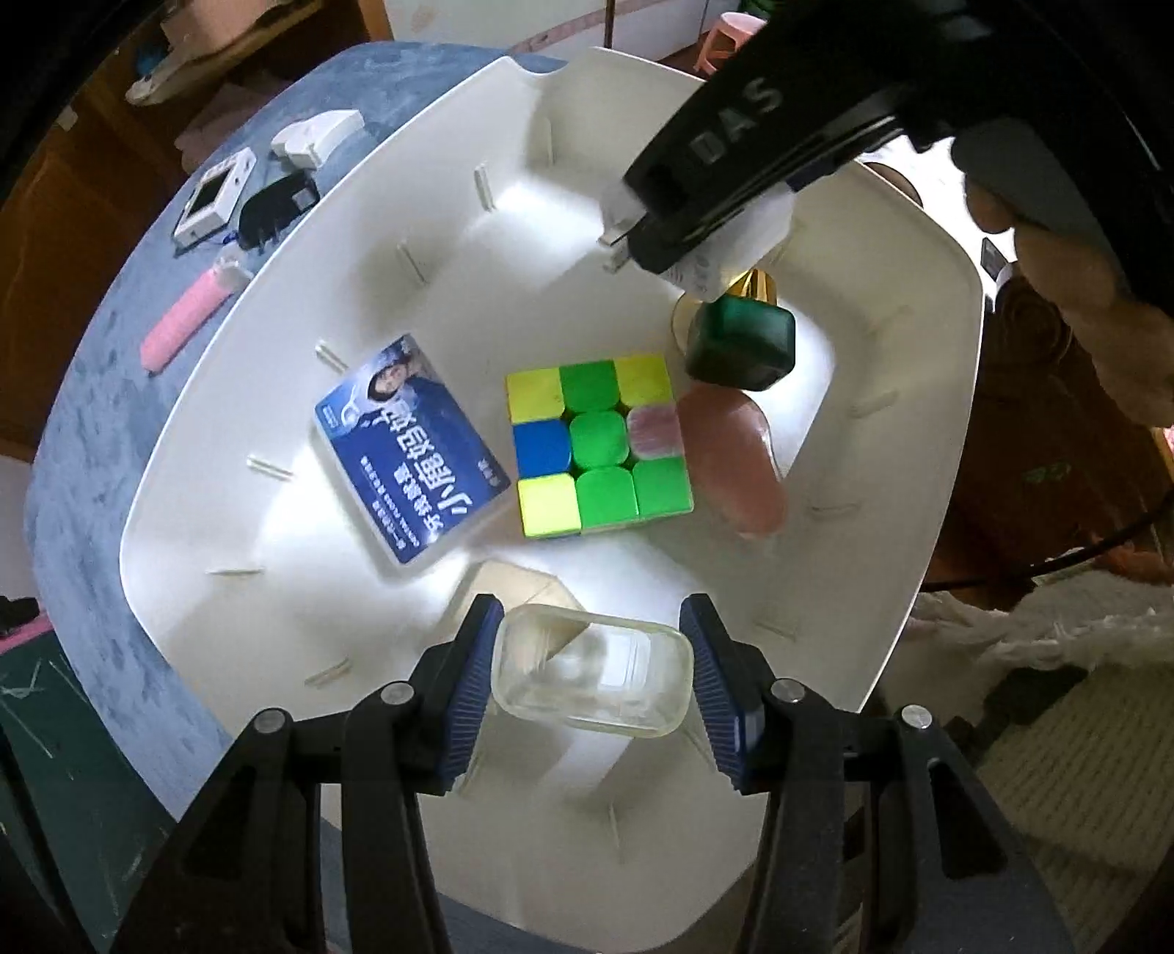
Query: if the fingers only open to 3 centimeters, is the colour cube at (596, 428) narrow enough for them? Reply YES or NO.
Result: NO
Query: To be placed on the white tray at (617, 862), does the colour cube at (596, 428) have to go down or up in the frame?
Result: down
